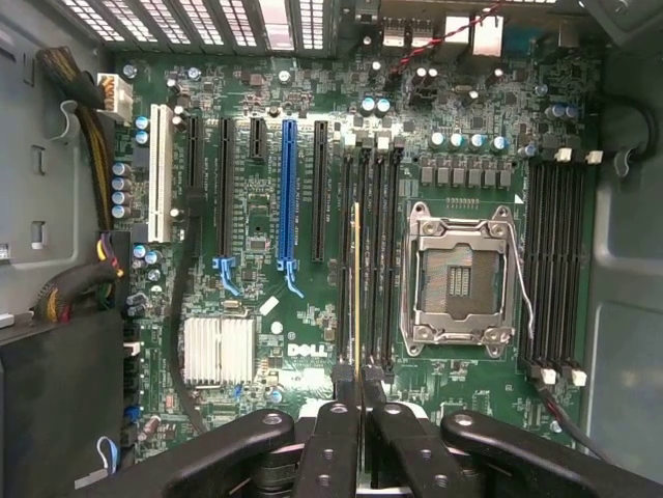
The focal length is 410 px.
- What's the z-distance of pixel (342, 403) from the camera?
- Around 11.4 cm
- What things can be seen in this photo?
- Motherboard, expansion slots, memory slots, processor socket, heatsink, cables, computer case
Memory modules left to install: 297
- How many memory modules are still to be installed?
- 297 modules
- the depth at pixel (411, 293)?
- Around 27.2 cm
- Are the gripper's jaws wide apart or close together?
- Close together
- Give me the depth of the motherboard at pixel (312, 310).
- Around 27.4 cm
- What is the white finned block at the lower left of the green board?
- It is a heatsink.
